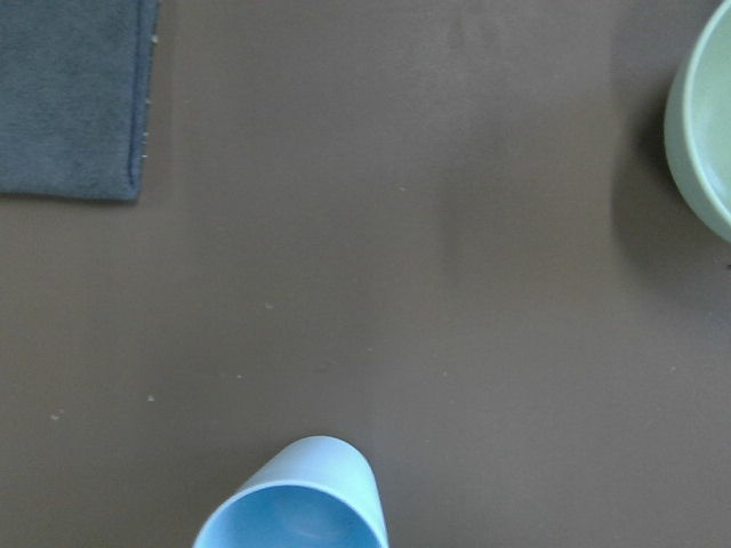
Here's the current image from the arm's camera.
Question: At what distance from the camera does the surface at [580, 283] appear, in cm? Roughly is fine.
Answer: 27 centimetres

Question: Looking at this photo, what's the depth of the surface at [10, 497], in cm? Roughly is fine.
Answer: 28 centimetres

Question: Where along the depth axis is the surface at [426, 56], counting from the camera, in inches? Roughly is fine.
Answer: 11 inches

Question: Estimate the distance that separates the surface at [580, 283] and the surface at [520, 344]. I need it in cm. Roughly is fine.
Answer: 4 centimetres

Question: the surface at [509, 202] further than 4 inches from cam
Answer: yes

